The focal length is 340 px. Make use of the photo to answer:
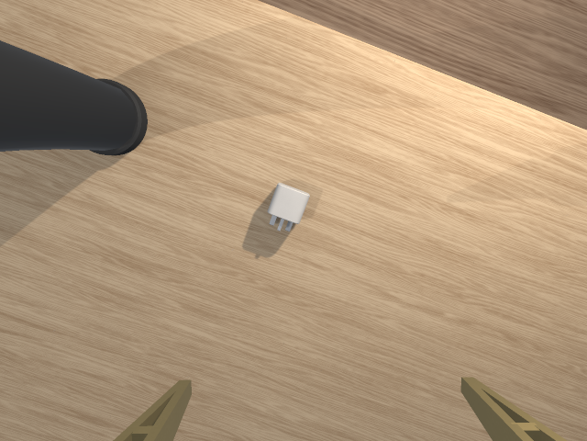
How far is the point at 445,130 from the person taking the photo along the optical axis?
1.422 feet

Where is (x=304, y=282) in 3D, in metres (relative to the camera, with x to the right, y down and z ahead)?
(0.015, 0.084, 0.466)

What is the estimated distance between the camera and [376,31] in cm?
104.0

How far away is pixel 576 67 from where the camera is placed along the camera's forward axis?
41.28 inches

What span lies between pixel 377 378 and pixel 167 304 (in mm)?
311

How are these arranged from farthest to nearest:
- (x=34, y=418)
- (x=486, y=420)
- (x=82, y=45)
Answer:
(x=34, y=418)
(x=82, y=45)
(x=486, y=420)

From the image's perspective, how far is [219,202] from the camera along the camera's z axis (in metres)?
0.45

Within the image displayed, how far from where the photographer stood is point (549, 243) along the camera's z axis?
0.45 meters

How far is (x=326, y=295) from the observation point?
46.9cm

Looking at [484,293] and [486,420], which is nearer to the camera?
[486,420]

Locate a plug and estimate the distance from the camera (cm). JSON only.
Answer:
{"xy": [287, 205], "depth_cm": 41.4}

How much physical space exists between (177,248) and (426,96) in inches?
14.74

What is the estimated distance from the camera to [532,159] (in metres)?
0.44

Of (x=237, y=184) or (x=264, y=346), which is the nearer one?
(x=237, y=184)

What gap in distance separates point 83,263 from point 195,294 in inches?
6.14

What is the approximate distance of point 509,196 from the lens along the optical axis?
0.45 meters

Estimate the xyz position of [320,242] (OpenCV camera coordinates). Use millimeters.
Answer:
(36, 29, 458)

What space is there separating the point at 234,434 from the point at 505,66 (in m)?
1.20
